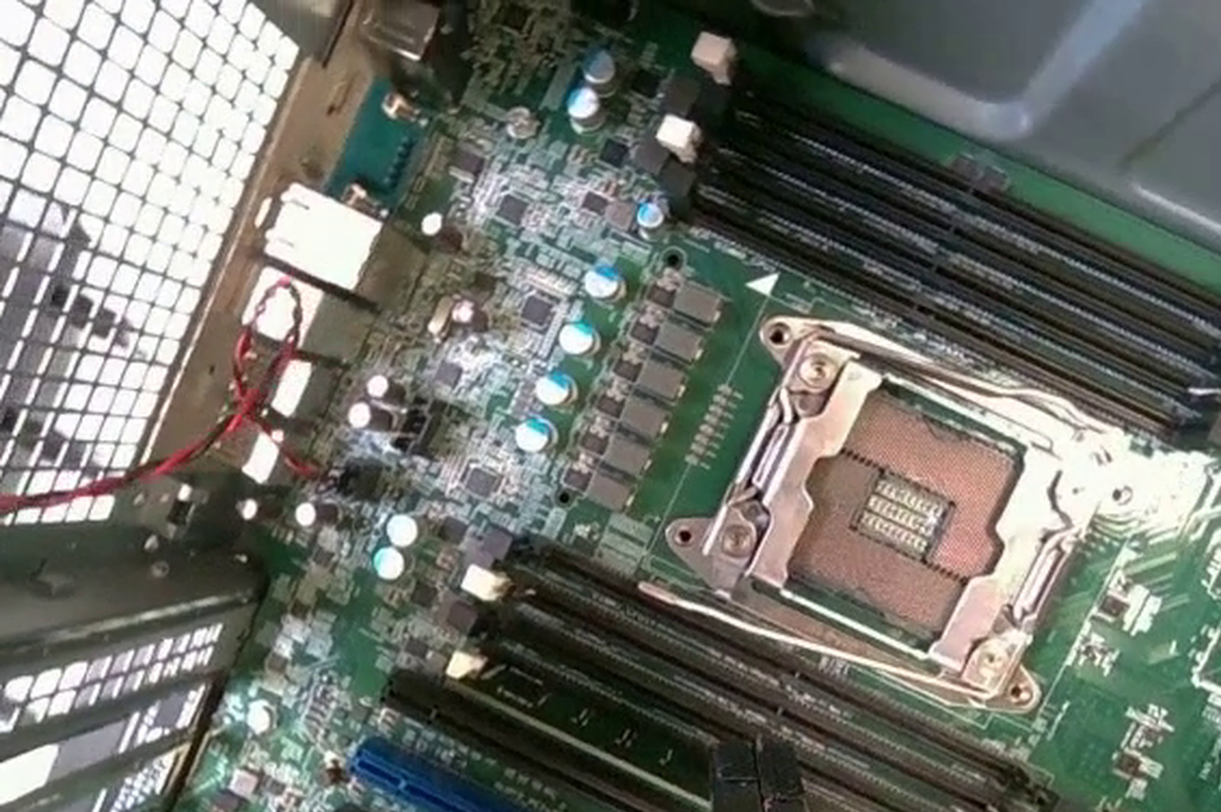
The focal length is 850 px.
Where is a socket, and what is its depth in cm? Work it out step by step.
Location: (897, 508)
Edges: (744, 458), (1062, 570)
Apparent size = √((1062 − 744)² + (570 − 458)²) = 337 px
Physical size ≈ 8.2 cm
Distance = focal length × physical size ÷ apparent size = 850 × 8.2 ÷ 337 = 20.7 cm
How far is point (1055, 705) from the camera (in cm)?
21.4
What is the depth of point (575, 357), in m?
0.214
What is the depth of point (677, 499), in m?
0.217
